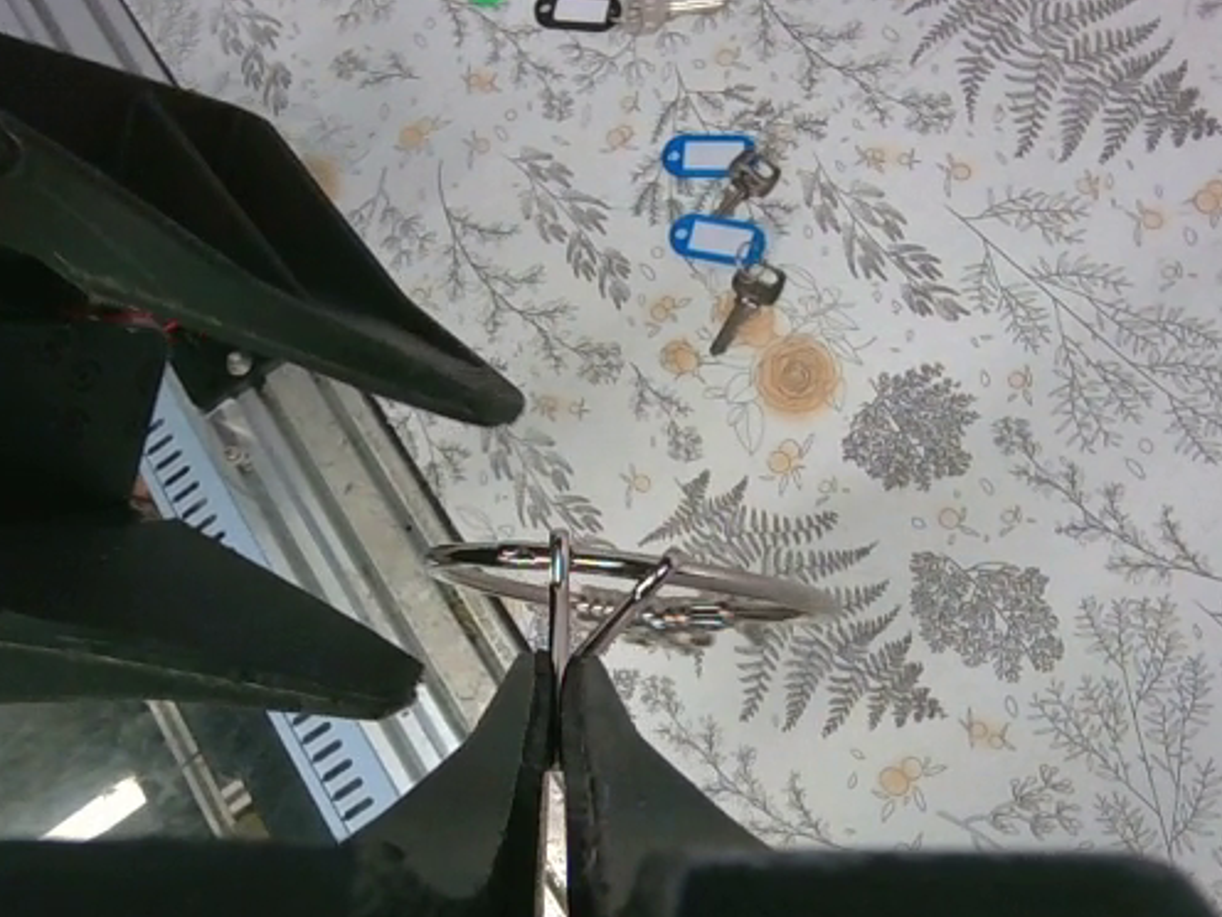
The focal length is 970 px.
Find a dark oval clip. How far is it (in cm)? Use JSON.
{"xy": [587, 11], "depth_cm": 51.5}
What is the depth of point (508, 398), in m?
0.149
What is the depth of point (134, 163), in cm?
15.4
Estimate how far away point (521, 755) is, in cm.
9.8
